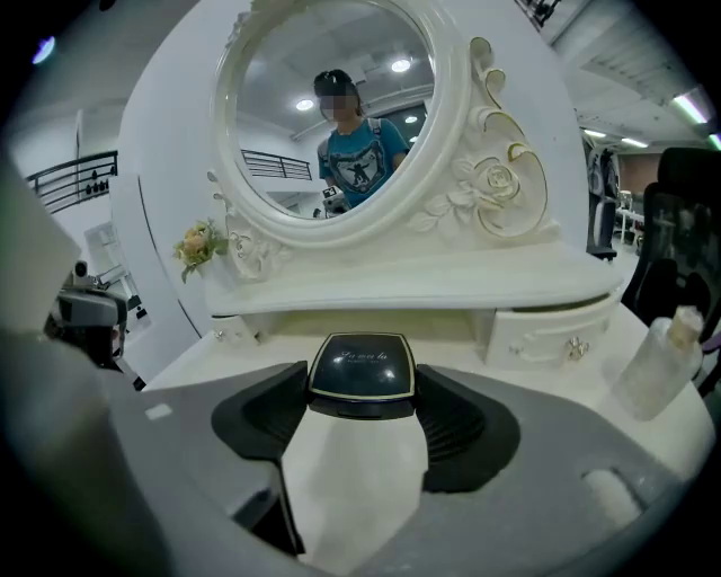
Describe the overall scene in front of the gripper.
The gripper's dark jaws are at a dark, shiny case with a pale gold rim on an ornate white vanity table. The vanity has a carved mirror showing a person in a blue T-shirt, along with small drawers, flowers at the left and a bottle at the right. Behind it is a bright indoor space with ceiling lights, a railing and a black office chair.

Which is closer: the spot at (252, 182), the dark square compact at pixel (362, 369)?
dark square compact at pixel (362, 369)

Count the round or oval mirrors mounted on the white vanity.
There is one mirror on the vanity.

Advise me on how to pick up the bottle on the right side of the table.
Grip the bottle gently around the middle of its body and keep it upright as you lift it.

